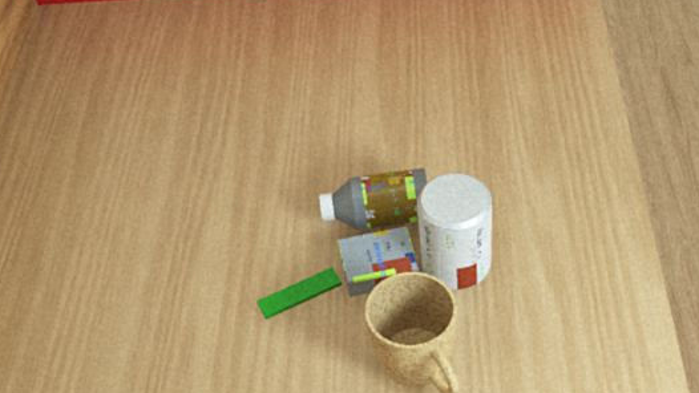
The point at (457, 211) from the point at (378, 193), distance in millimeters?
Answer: 125 mm
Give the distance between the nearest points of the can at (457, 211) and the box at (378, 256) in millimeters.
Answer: 7 mm
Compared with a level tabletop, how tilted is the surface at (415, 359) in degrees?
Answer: 87 deg
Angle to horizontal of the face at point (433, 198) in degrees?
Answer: 0 deg
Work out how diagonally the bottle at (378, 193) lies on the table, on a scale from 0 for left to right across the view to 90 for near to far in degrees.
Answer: 5 deg
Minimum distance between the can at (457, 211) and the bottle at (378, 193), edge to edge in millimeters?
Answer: 17 mm
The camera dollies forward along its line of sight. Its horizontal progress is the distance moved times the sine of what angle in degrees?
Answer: 41 deg
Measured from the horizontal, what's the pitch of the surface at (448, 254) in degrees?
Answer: 90 deg
